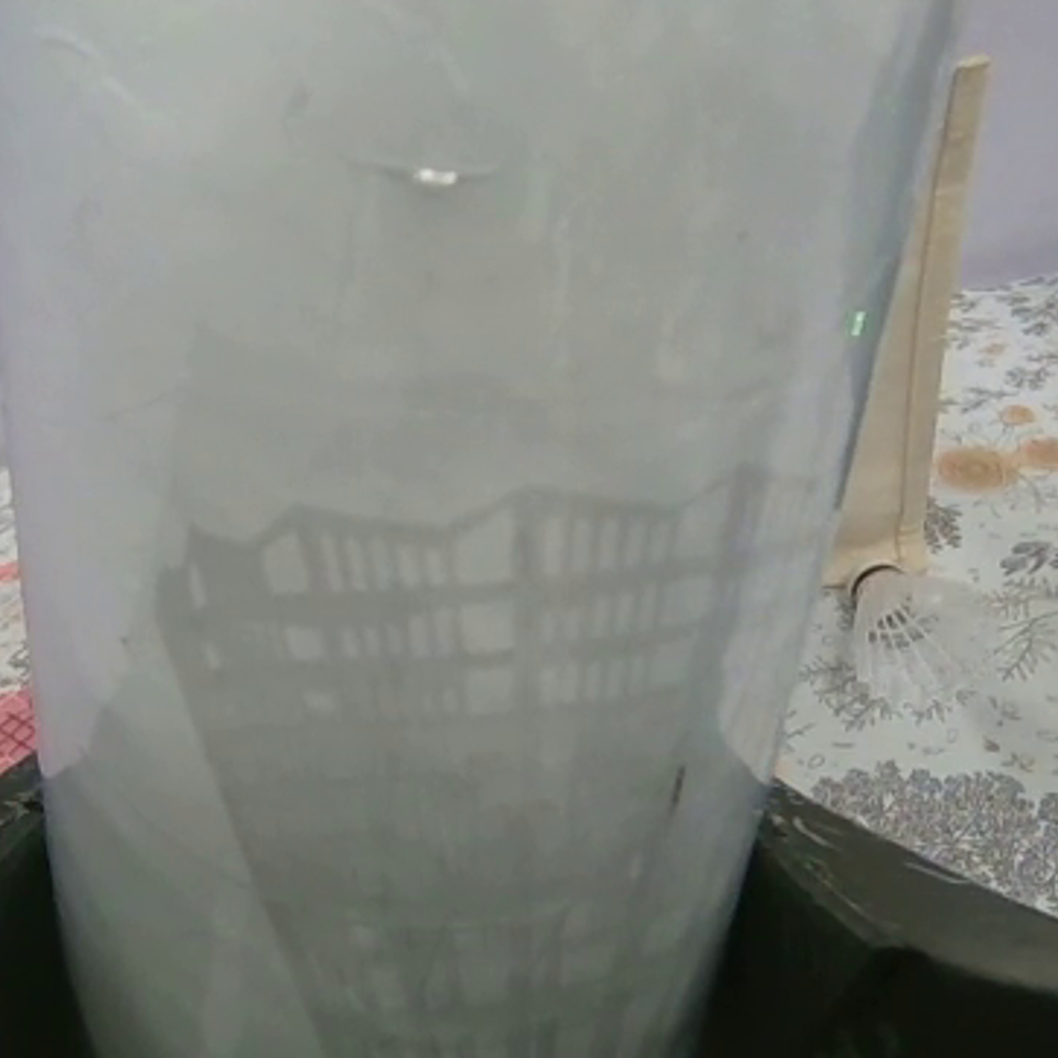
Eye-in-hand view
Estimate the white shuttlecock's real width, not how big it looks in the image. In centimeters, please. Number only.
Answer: 6.4
